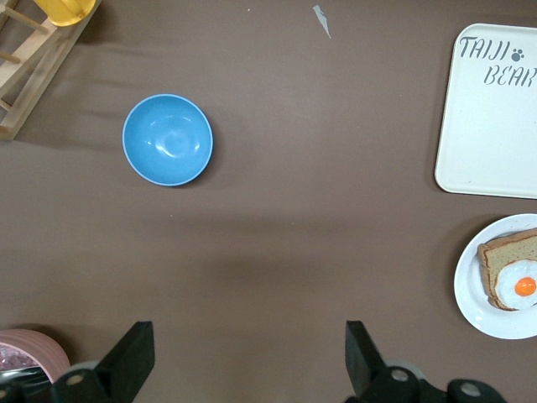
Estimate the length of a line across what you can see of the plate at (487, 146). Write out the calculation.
True size ~ 26.5 cm
Edge pixels: (485, 194), (497, 25)
Apparent size = sqrt((497 - 485)**2 + (194 - 25)**2) = 169 px
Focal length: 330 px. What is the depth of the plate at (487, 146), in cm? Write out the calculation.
Depth = focal length * true size / apparent size = 330 * 26.5 / 169 = 51.7 cm
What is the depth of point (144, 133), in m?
0.502
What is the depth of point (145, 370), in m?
0.142
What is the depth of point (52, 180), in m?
0.539
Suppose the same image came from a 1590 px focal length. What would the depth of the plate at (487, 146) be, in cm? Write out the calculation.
Depth = focal length * true size / apparent size = 1590 * 26.5 / 169 = 249.3 cm
